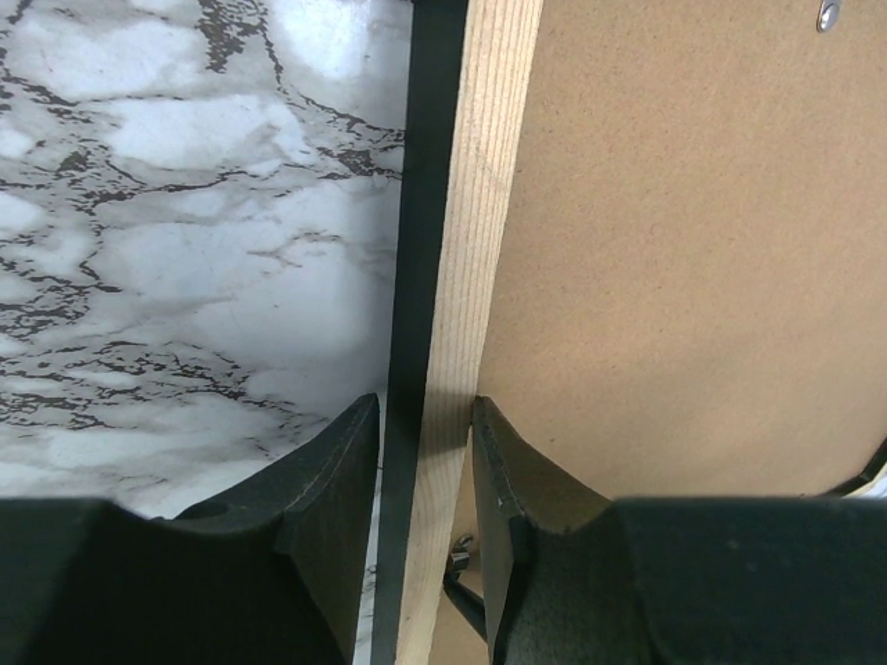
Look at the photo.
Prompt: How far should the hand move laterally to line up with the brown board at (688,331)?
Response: Right by 9.4 cm.

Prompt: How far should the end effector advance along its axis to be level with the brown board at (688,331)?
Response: 4.7 cm.

